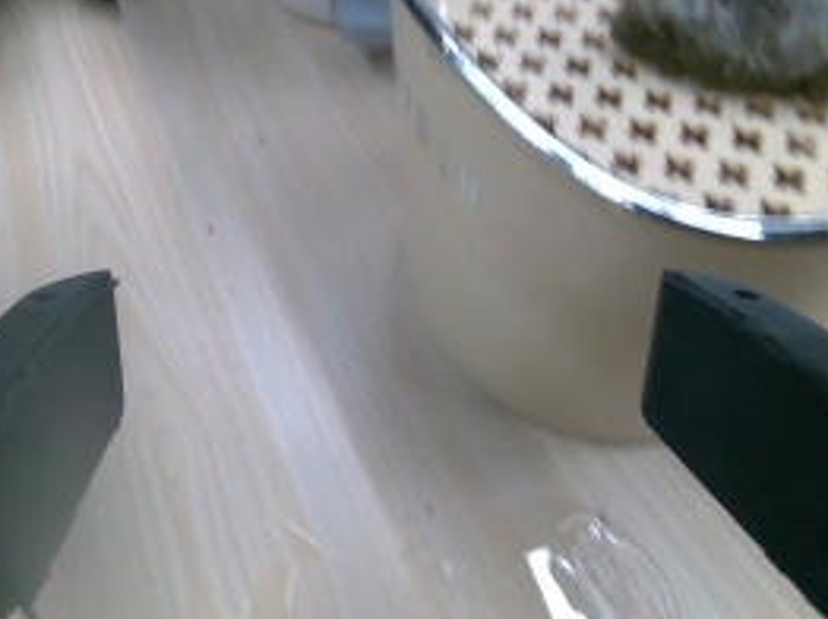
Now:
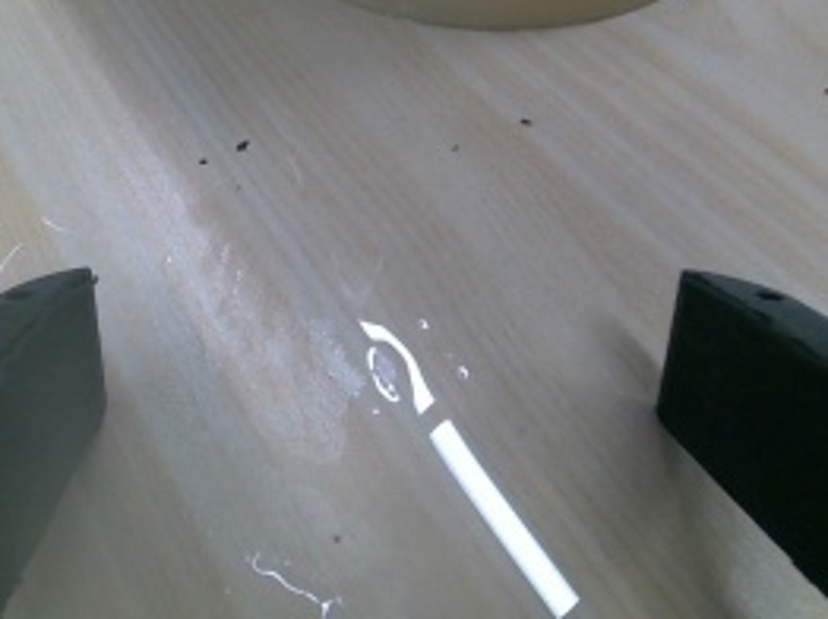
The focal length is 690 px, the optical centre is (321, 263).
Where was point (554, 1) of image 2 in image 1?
[628, 436]
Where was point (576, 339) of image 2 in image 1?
out of view
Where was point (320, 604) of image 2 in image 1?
out of view
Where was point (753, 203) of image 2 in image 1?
[739, 601]
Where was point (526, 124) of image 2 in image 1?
[601, 518]
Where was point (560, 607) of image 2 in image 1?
out of view
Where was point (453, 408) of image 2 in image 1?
out of view
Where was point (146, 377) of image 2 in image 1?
out of view
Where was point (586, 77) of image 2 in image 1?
[644, 487]
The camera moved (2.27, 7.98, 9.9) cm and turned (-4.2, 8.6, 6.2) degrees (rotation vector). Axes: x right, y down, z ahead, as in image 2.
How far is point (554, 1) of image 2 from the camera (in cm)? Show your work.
In image 1: (628, 436)
Lens distortion: small
Without the rotation = (628, 436) rotated by (4.2, -8.6, -6.2) degrees = (521, 349)
Parallax in y = 349 - 1 = 348 px
Pixels from centre = 349 - 263 = 86 px
Depth = (focal length * move down - pixels from centre * move ahead) / parallax = (690 * 7.98 - 86 * 9.9) / 348 = (5506.2 - 851.4) / 348 = 4654.8 / 348 = 13.4 cm
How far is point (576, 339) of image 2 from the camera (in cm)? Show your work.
In image 1: out of view, so can't triangulate
Estimated depth: about 10.6 cm
